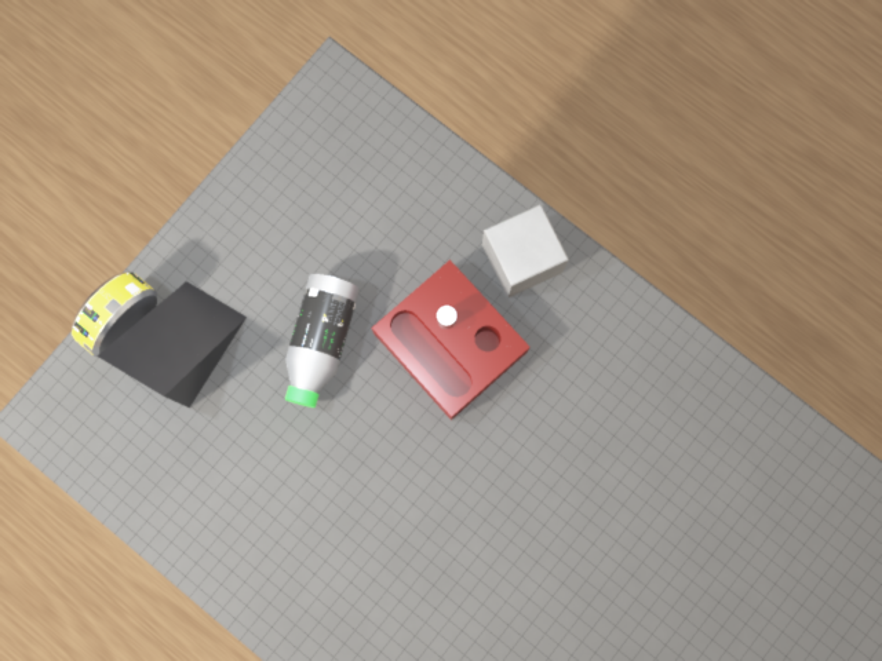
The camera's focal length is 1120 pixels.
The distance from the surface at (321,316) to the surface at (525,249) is 20.5 cm.
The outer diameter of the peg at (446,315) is 1.8 cm.
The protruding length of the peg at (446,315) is 2.6 cm.
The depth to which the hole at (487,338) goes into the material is 3.1 cm.
